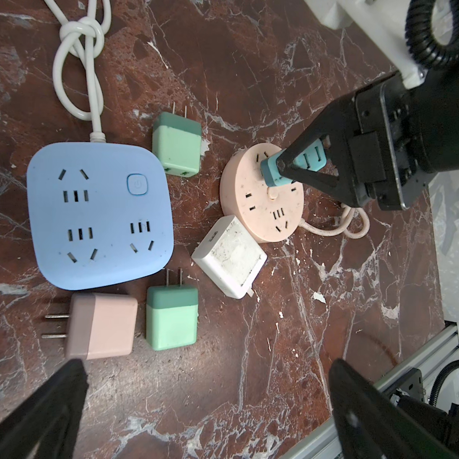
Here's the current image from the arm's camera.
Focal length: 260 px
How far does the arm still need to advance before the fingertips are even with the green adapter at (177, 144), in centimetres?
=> 17.3 centimetres
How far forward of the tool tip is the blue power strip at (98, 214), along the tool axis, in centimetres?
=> 11.1 centimetres
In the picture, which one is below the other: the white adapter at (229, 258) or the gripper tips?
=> the gripper tips
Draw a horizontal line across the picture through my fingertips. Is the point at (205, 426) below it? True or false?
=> true
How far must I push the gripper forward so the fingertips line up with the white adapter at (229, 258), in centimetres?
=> 14.3 centimetres
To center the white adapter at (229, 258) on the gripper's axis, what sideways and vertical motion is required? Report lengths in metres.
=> right by 0.021 metres, down by 0.045 metres
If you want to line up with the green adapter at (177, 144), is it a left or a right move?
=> left
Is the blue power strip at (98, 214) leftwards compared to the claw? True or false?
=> true
